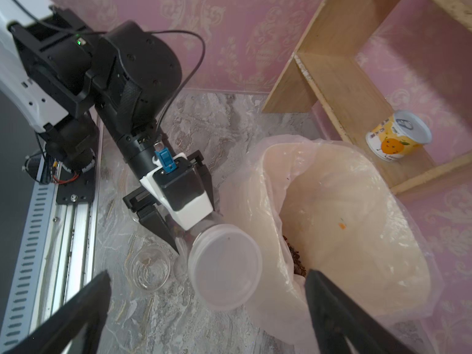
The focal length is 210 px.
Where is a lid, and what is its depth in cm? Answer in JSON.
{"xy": [225, 254], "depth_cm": 14.5}
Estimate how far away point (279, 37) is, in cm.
66.4
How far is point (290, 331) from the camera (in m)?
0.233
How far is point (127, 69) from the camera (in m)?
0.164
